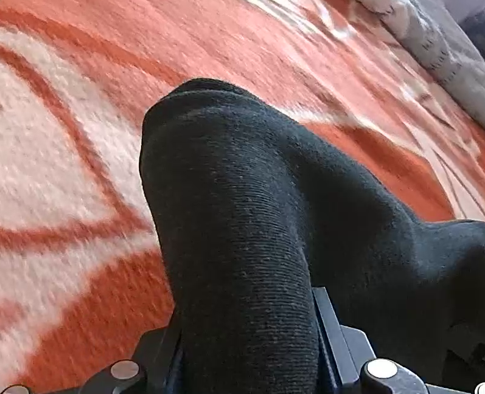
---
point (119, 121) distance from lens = 0.264 meters.
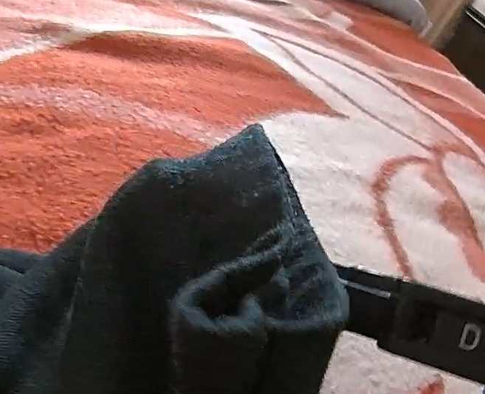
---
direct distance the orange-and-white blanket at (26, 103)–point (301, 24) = 0.515 meters.
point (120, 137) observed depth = 0.326 meters.
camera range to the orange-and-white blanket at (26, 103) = 0.322 meters.
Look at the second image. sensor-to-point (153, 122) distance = 0.355 meters.
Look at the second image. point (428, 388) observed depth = 0.246 meters.
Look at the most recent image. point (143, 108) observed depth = 0.365 meters.
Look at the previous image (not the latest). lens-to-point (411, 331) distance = 0.136 meters.
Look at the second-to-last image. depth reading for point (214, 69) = 0.362 meters.
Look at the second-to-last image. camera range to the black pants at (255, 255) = 0.096 meters.
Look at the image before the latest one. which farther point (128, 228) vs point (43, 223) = Point (128, 228).
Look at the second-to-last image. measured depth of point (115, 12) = 0.320 meters.
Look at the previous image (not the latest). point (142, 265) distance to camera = 0.220 meters.
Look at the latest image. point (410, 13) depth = 1.102 meters.
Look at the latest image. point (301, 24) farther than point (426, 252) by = 0.355 meters.
